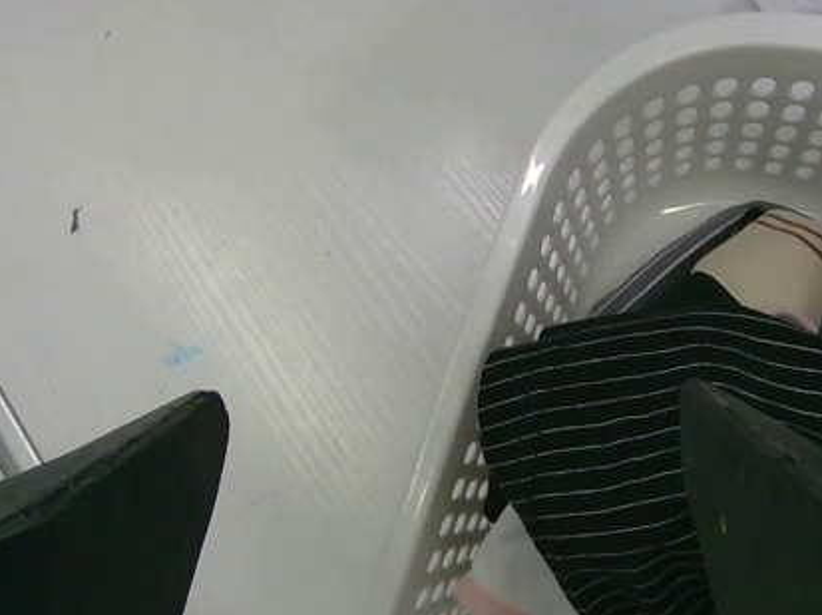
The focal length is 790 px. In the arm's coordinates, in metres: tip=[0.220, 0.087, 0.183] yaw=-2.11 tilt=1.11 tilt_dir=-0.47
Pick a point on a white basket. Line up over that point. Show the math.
White basket: at (789, 110)
Going straight down, the gripper lands at: (493, 429)
Offset right in the picture ≈ 0.094 m
Offset up in the picture ≈ 0.104 m
Picture right, in the arm's axes = (cos(yaw), sin(yaw)) = (cos(-2.11), sin(-2.11)) = (-0.513, -0.858)
Picture up, in the arm's axes = (-sin(yaw), cos(yaw)) = (0.858, -0.513)
Move = offset right × picture right + offset up × picture up = 0.094 × (-0.513, -0.858) + 0.104 × (0.858, -0.513) = (0.041, -0.134) m
Target = tip + move = (0.220, 0.087) + (0.041, -0.134) = (0.261, -0.047) m
Length of the move = √(0.041² + (-0.134)²) = 0.140 m
Already lined up (within 0.02 m)? 0.140 ≥ 0.02, so no
